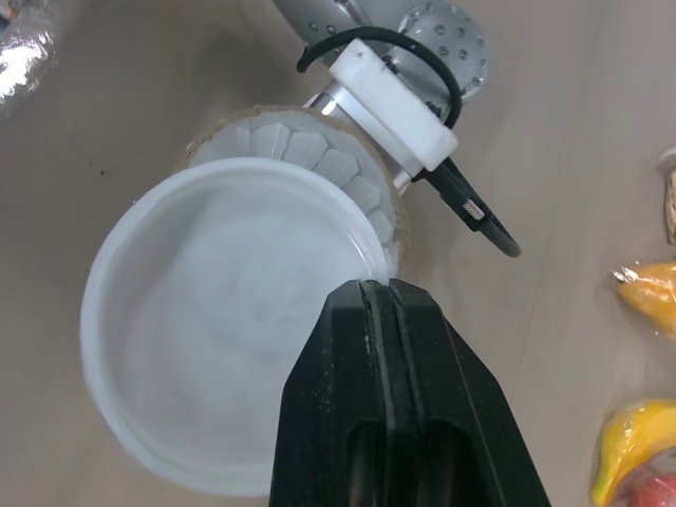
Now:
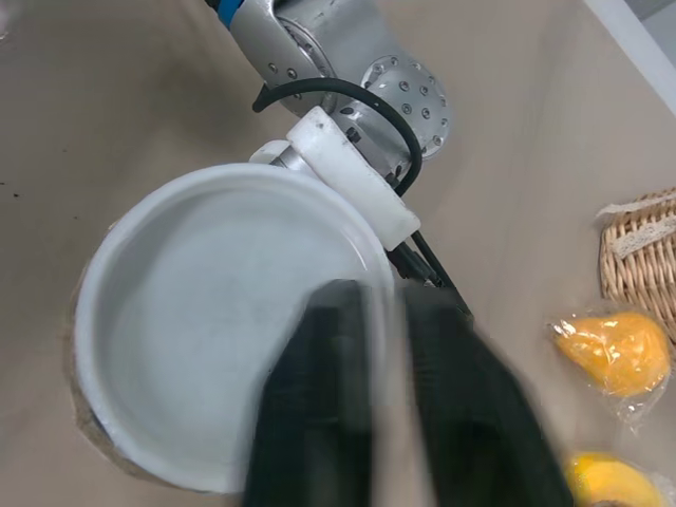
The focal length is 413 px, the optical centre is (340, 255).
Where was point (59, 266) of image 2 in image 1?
hidden
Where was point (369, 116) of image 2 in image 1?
[407, 61]
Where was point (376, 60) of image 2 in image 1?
[411, 8]
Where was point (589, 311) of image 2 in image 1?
[655, 257]
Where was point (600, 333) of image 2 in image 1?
[666, 278]
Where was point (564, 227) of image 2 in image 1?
[623, 173]
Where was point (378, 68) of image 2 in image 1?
[414, 15]
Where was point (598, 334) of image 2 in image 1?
[664, 279]
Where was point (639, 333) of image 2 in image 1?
out of view
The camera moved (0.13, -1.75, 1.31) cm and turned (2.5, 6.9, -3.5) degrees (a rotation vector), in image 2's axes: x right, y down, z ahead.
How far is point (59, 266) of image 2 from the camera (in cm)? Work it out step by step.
In image 1: hidden, so can't triangulate
Depth by eye ≈ 18.2 cm
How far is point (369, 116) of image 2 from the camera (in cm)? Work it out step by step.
In image 1: (407, 61)
Lens distortion: small
Corrected for the turn = (407, 61) rotated by (-2.5, -6.9, 3.5) degrees = (367, 88)
Shift in y = 88 - 116 = -28 px
Pixels from centre = 88 - 255 = -167 px
Depth = (focal length · move down - pixels from centre · move ahead) / shift = (413 · (-1.75) - (-167) · 1.31) / (-28) = (-722.75 - (-218.77)) / (-28) = -503.98 / (-28) = 18.0 cm
